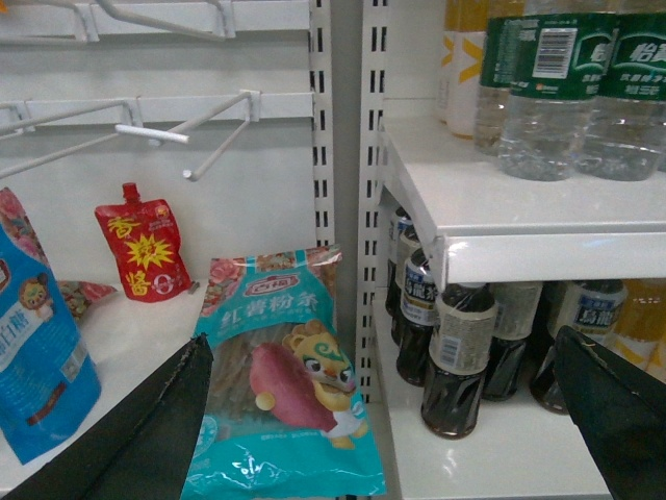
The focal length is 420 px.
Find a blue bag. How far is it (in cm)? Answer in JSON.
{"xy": [36, 354], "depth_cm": 38.7}
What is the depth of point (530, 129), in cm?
31.7
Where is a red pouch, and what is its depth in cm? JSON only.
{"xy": [141, 250], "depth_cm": 57.8}
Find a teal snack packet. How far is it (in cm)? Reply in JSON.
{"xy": [280, 396], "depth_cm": 39.6}
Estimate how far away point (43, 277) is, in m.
0.409
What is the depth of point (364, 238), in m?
0.659
